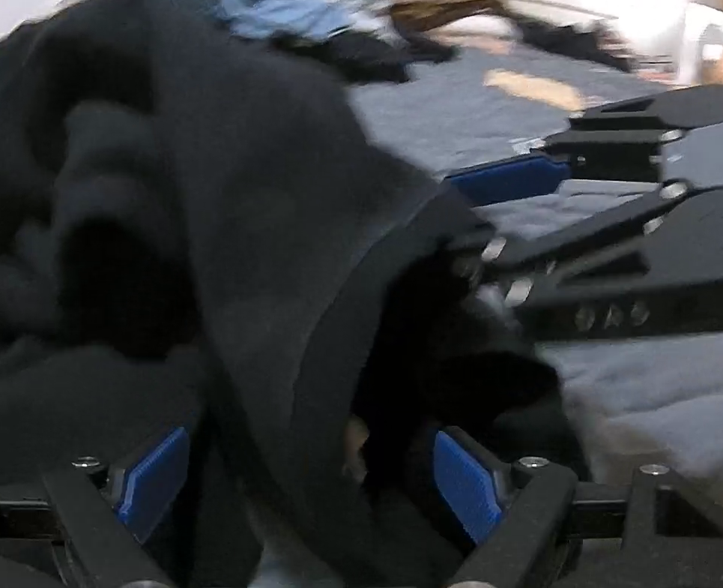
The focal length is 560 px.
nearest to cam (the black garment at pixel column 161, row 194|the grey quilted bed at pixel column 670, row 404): the black garment
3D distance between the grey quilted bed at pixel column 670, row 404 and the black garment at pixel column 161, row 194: 32 cm
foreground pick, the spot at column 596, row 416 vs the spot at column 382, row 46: the spot at column 596, row 416
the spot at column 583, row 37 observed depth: 154 cm
